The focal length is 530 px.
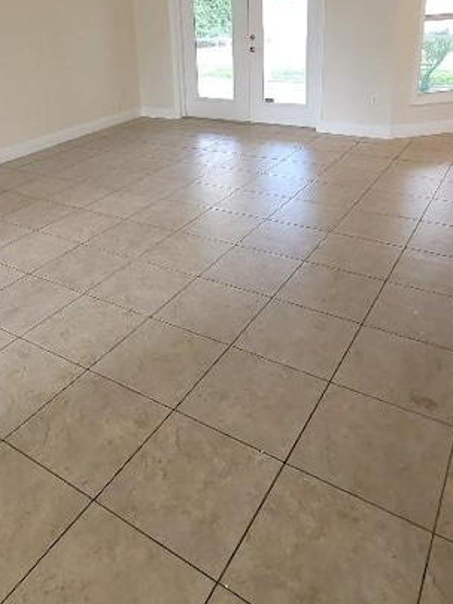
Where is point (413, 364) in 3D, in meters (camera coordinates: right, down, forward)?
(0.75, 0.22, 2.43)

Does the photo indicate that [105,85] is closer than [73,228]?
No

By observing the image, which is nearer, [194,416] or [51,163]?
[194,416]

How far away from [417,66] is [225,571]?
507 cm

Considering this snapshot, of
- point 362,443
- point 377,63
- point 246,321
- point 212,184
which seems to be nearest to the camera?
point 362,443

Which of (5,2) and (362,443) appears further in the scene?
(5,2)

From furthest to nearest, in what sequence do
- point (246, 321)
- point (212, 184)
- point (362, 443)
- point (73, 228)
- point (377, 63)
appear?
point (377, 63) > point (212, 184) > point (73, 228) > point (246, 321) > point (362, 443)

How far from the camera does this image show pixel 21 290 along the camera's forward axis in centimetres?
291

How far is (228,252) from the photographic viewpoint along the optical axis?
3271 millimetres

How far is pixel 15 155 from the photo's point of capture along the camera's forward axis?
5158 millimetres

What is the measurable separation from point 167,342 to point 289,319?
60 centimetres

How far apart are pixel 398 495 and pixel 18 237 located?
8.89 ft

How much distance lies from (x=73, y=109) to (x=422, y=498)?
5228 millimetres

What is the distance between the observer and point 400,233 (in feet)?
11.5

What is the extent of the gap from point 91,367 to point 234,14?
16.0 feet

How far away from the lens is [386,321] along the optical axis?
2679 millimetres

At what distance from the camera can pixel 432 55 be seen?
5.31 m

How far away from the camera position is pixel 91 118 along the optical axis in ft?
19.5

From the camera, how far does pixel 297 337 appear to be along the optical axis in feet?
8.40

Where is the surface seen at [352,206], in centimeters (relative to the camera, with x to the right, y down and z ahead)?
(89, -72, 389)

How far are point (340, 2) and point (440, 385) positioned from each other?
13.9ft

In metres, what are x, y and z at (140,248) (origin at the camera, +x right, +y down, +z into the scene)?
(-0.55, -0.36, 3.33)

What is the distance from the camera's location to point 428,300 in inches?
112
